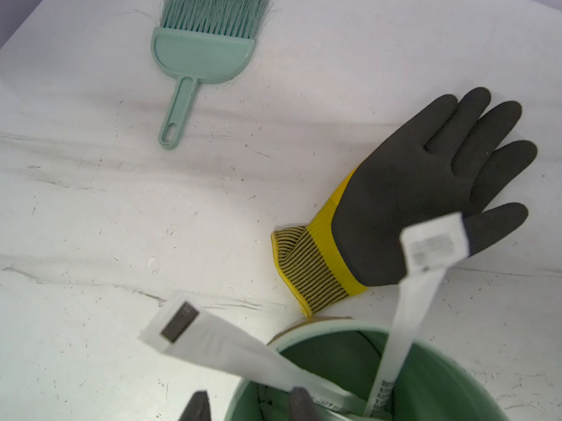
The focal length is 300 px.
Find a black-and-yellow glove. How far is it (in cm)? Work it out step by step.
Location: (436, 171)
Opposite edges: (286, 283), (510, 143)
Apparent size = sqrt((510 - 286)**2 + (283 - 143)**2) = 264 px
Physical size ~ 21.8 cm
Depth = focal length * physical size / apparent size = 300 * 21.8 / 264 = 24.8 cm
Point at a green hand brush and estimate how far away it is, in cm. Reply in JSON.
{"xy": [202, 46], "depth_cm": 33.5}
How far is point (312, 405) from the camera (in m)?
0.086
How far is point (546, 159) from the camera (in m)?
0.262
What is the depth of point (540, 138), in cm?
26.7
